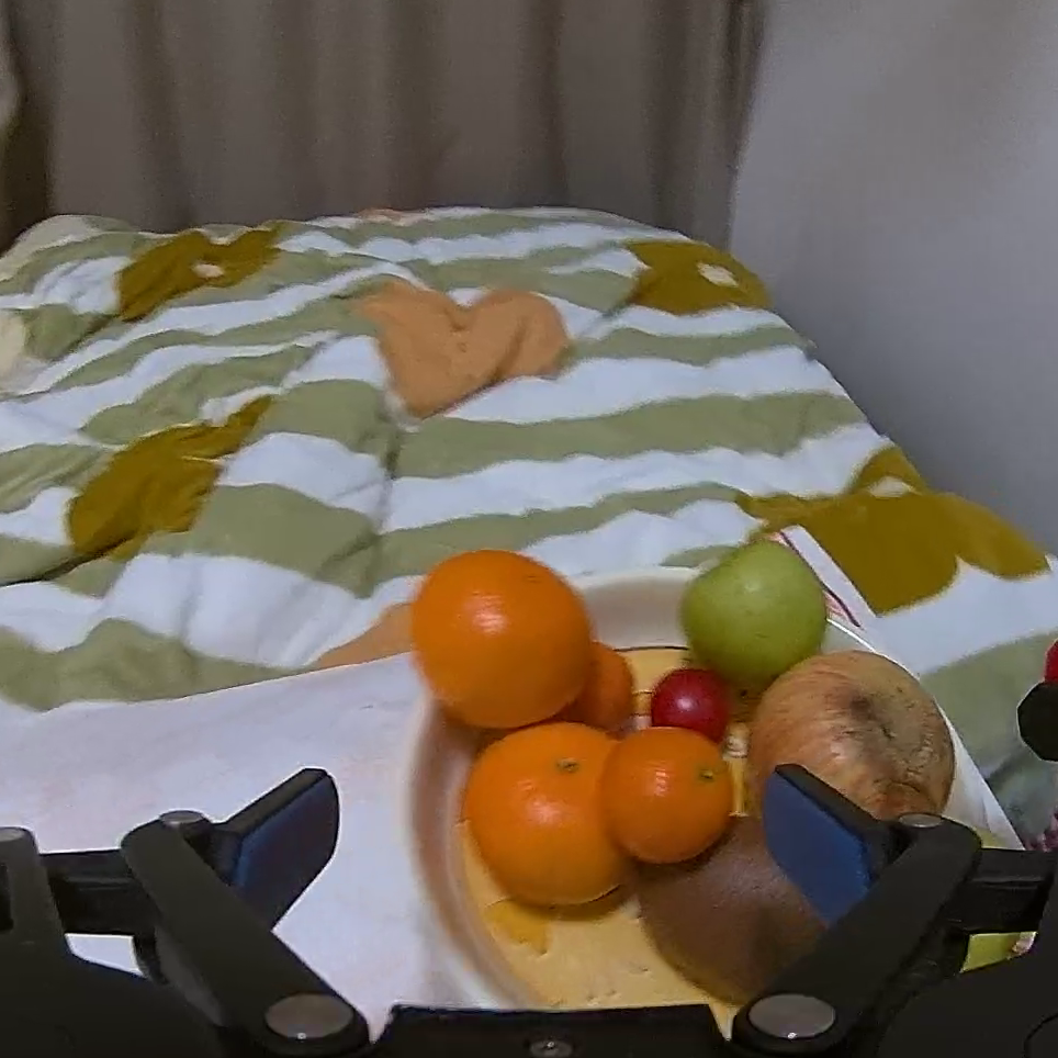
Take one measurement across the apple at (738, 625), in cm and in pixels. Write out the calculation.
Physical size: about 5.1 cm
Edge pixels: (696, 653), (815, 575)
Size in pixels = sqrt((815 - 696)^2 + (653 - 575)^2) = 142 px
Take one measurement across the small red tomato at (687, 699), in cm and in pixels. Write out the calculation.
Physical size: about 2.8 cm
Edge pixels: (653, 691), (730, 710)
Size in pixels = sqrt((730 - 653)^2 + (710 - 691)^2) = 79 px
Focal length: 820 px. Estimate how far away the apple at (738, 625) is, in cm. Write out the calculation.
Distance = focal length * physical size / size in pixels = 820 * 5.1 / 142 = 29.5 cm
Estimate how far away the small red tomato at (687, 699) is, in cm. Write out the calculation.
Distance = focal length * physical size / size in pixels = 820 * 2.8 / 79 = 29.1 cm
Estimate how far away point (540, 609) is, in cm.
24.8
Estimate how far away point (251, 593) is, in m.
0.533
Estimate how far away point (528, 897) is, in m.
0.239
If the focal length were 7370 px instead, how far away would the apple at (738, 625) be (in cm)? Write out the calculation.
Distance = focal length * physical size / size in pixels = 7370 * 5.1 / 142 = 264.7 cm
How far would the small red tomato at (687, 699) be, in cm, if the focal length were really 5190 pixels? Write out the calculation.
Distance = focal length * physical size / size in pixels = 5190 * 2.8 / 79 = 183.9 cm
